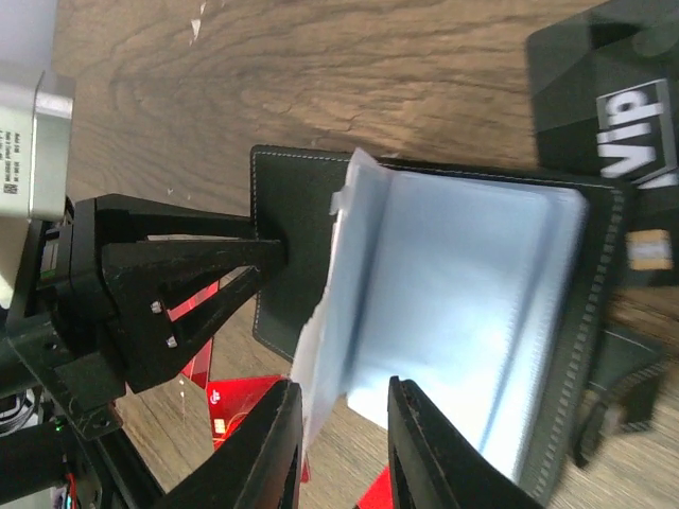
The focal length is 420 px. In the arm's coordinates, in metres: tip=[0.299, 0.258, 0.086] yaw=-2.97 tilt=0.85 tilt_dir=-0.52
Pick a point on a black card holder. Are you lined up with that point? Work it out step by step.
Black card holder: at (295, 182)
Spot straight below the gripper: (457, 365)
Offset right in the image ≈ -0.076 m
Offset up in the image ≈ 0.073 m
Image right, in the arm's axes = (cos(yaw), sin(yaw)) = (cos(-2.97), sin(-2.97)) = (-0.985, -0.171)
Image up, in the arm's axes = (-sin(yaw), cos(yaw)) = (0.171, -0.985)
Move = offset right · image right + offset up · image up = -0.076 · (-0.985, -0.171) + 0.073 · (0.171, -0.985) = (0.087, -0.059) m
New position = tip + move = (0.299, 0.258) + (0.087, -0.059) = (0.386, 0.199) m
Distance to move = √(0.087² + (-0.059)²) = 0.105 m
Lined up (within 0.02 m)? 0.105 ≥ 0.02, so no
